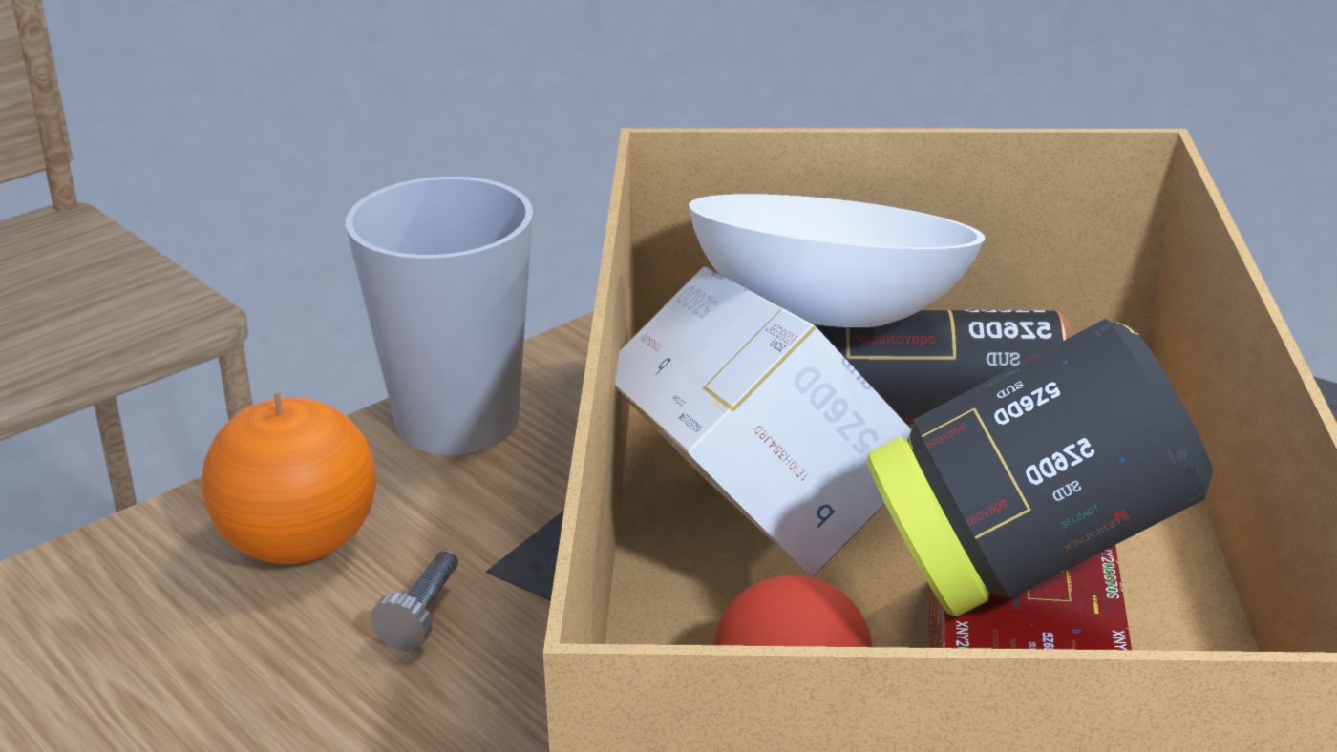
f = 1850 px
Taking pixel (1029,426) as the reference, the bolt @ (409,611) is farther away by 137 millimetres.
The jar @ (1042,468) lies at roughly 570 millimetres from the camera.
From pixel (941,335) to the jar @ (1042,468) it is 256 millimetres.
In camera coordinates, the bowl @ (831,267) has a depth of 729 millimetres.
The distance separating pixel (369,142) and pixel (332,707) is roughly 2875 millimetres.
